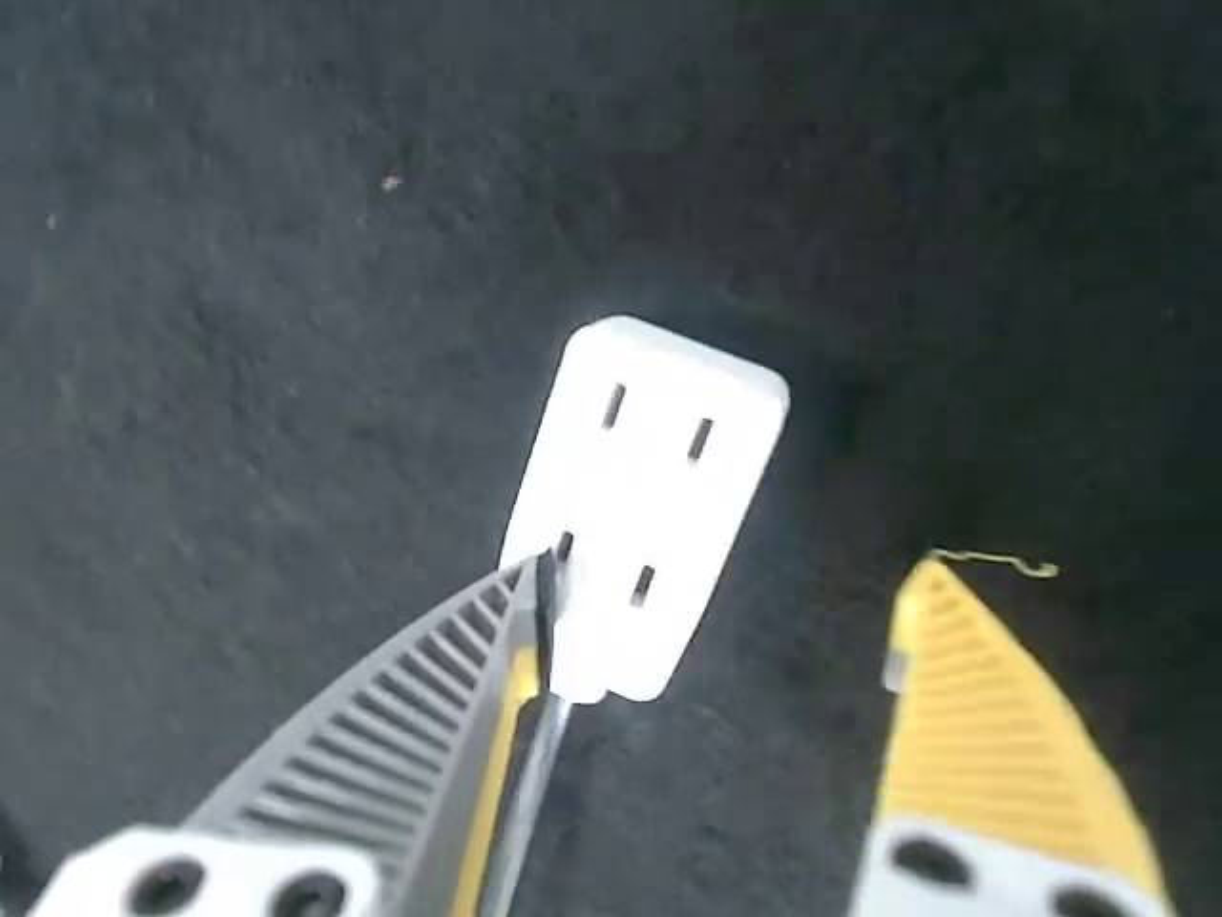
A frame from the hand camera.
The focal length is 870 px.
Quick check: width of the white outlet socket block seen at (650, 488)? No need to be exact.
3 cm.
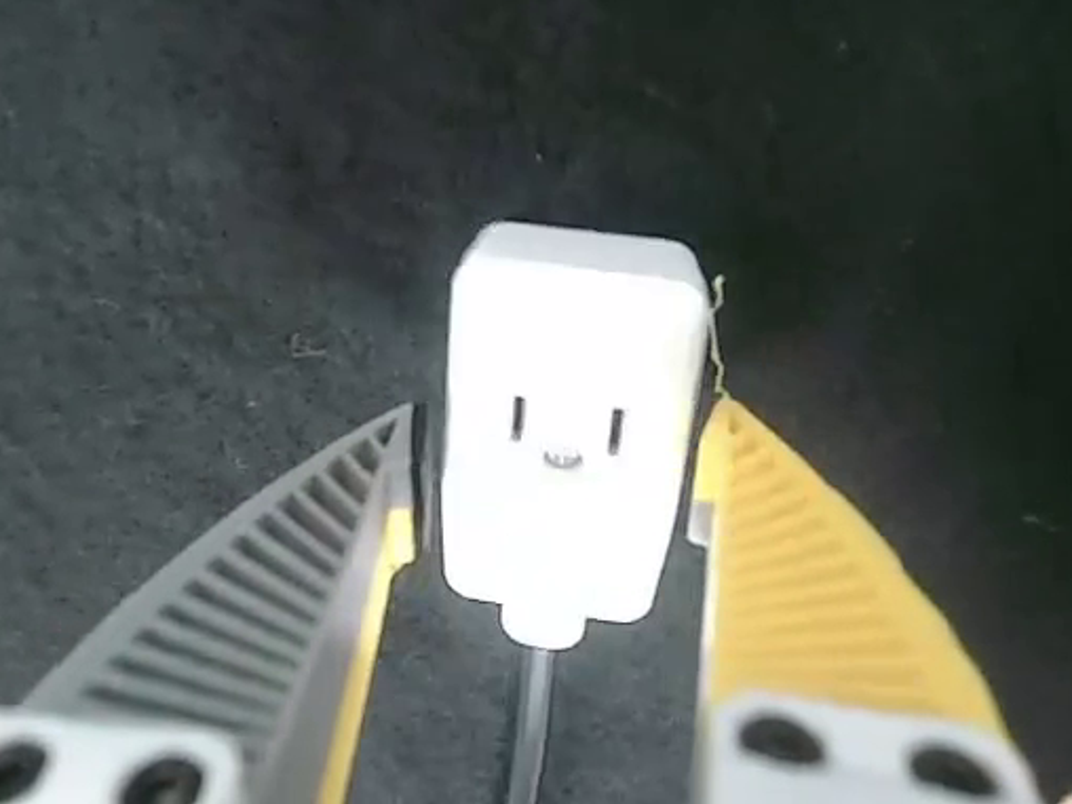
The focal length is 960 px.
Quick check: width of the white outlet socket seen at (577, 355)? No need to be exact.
3 cm.
